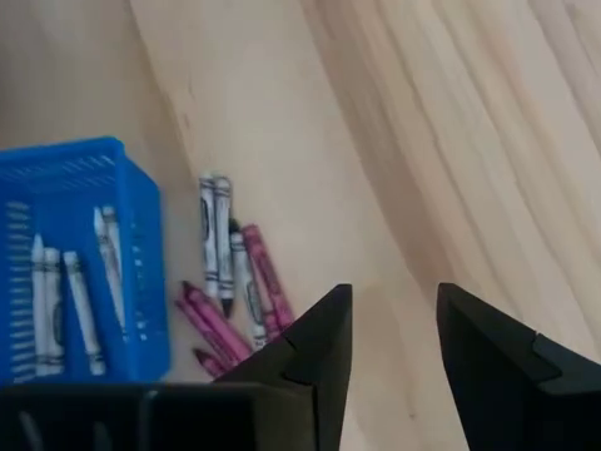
With pixel x growing to the right, is the gripper's x-coordinate smaller or larger than the pink-red crayon located at 253,237's in the camera image?
Options: larger | smaller
larger
To centre the blue basket located at 35,188 by extending the frame, which side should I extend, left or right?
Options: right | left
left
With y measured upward from the image's bottom edge, is the y of the magenta crayon located at 233,340 greater than the y of the pink-red crayon located at 253,237?
Options: yes | no
no
